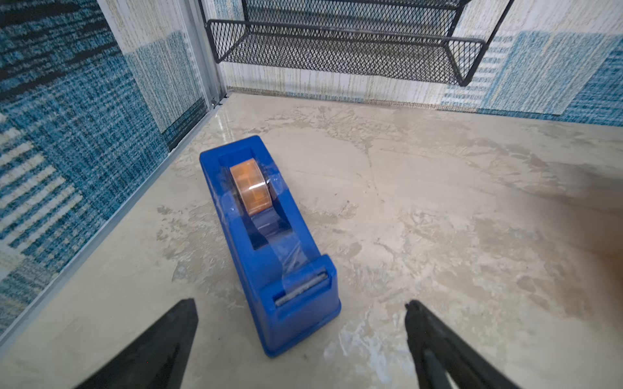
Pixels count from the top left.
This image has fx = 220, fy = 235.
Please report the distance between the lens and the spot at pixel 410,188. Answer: 10.1 in.
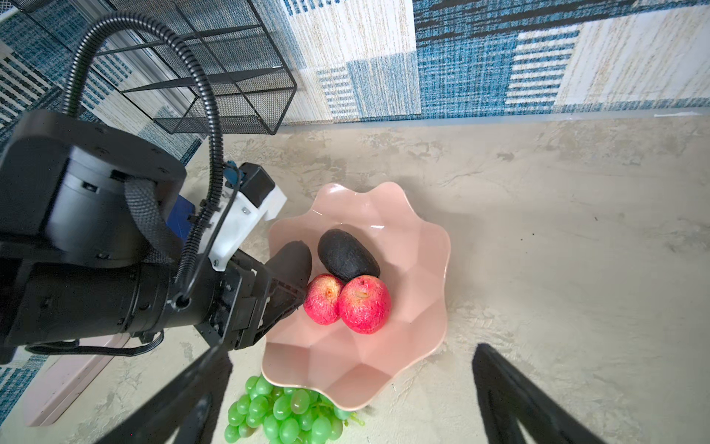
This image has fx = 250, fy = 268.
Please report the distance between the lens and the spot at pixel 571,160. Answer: 13.5 in.
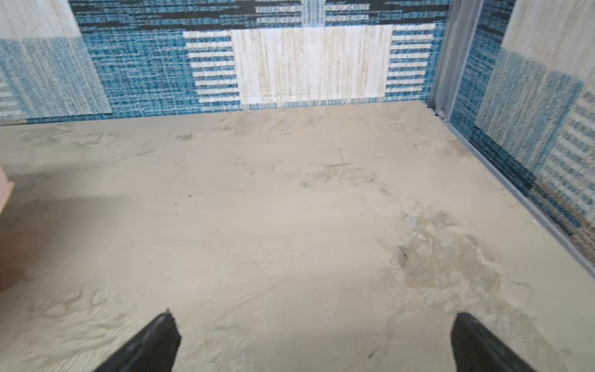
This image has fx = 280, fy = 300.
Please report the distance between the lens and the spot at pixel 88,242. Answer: 10.4 in.
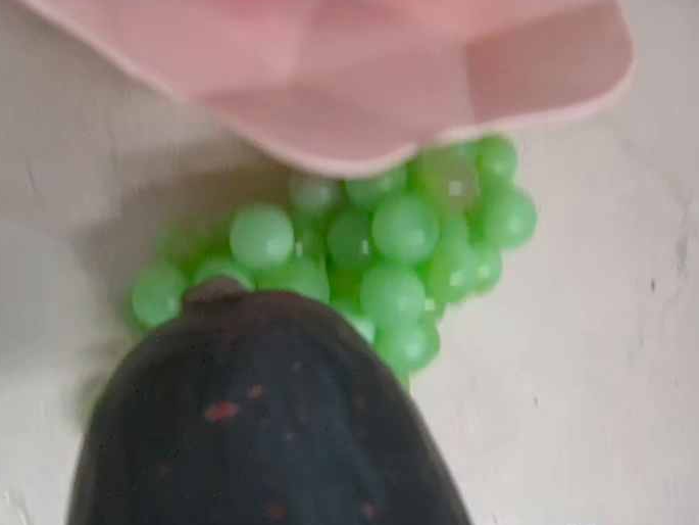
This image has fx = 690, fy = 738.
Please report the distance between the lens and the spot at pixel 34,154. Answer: 8.5 in.
